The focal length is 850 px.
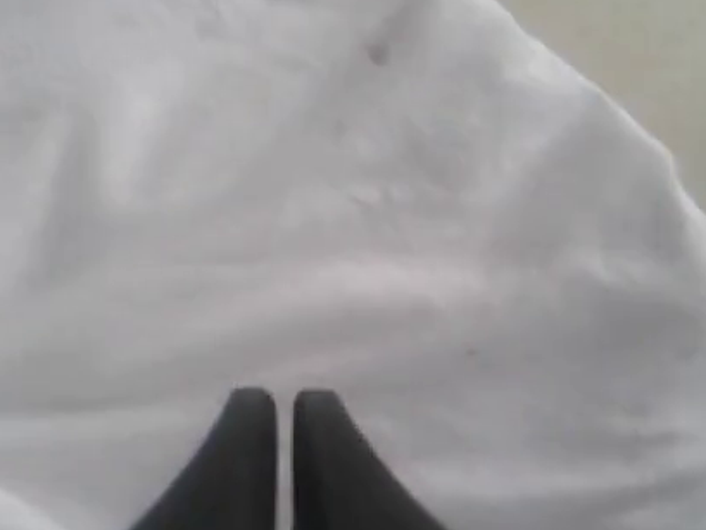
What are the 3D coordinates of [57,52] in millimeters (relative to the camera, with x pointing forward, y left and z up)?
(218, 77, 55)

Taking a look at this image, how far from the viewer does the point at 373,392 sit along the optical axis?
0.23m

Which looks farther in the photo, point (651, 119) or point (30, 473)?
point (651, 119)

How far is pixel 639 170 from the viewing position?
0.28 metres

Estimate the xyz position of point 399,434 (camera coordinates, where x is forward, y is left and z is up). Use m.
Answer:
(0.237, -0.013, -0.047)

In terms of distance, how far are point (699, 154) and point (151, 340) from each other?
0.19 m

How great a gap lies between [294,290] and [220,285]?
0.068ft

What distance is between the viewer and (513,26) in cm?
26.5

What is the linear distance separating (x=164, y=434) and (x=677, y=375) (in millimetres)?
161

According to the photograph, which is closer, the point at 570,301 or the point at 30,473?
the point at 30,473

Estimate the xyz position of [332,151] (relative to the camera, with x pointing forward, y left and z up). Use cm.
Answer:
(23.9, 0.6, 3.2)

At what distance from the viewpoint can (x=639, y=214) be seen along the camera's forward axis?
27.7 cm

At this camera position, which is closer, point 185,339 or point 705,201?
point 185,339

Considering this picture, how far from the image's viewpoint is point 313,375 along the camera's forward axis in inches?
9.03

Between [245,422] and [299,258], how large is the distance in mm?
118

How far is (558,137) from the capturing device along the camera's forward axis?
270 millimetres

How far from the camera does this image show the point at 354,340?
0.23 m

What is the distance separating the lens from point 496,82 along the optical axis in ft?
0.85

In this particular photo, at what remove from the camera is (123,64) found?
0.734 ft

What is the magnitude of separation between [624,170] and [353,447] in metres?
0.20

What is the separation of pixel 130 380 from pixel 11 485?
0.121 ft
